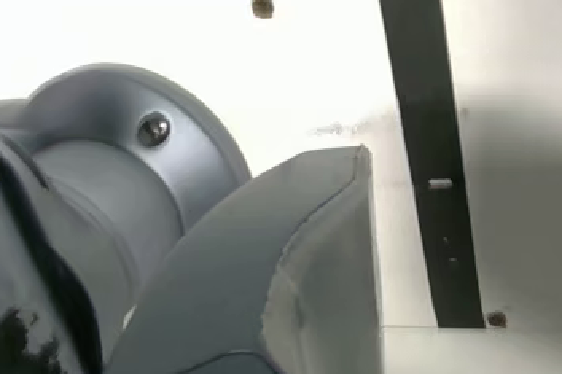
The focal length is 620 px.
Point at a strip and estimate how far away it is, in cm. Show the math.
Pixel: (427, 131)
Edge pixels: (405, 142), (459, 134)
Span in the image = sqrt((459 - 405)**2 + (142 - 134)**2) = 55 px
True span ~ 1.9 cm
Depth = focal length * true span / span in the image = 620 * 1.9 / 55 = 21.4 cm
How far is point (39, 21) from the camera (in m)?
0.236
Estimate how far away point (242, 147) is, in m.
0.241
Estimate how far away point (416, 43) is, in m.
0.205
